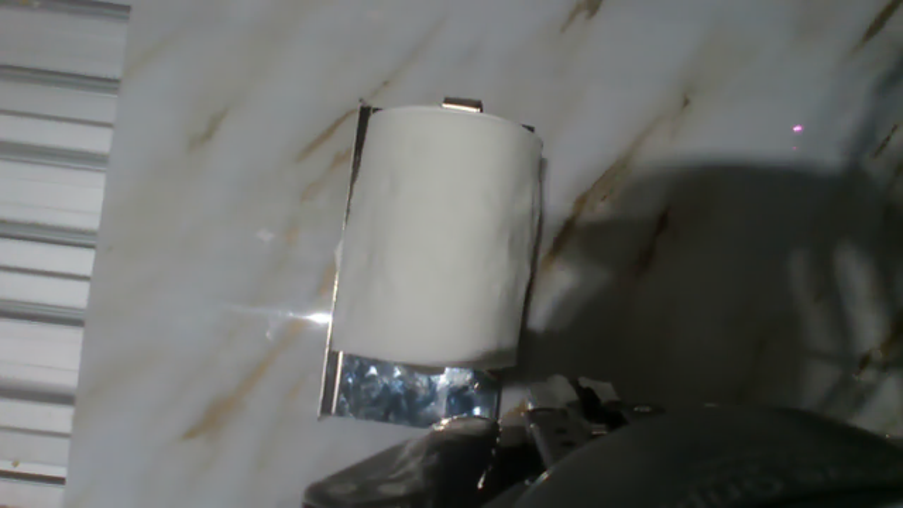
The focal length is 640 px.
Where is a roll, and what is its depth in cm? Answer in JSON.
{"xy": [443, 212], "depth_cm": 26.3}
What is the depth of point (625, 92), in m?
0.38
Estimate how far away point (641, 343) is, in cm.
37.6
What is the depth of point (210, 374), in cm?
36.6
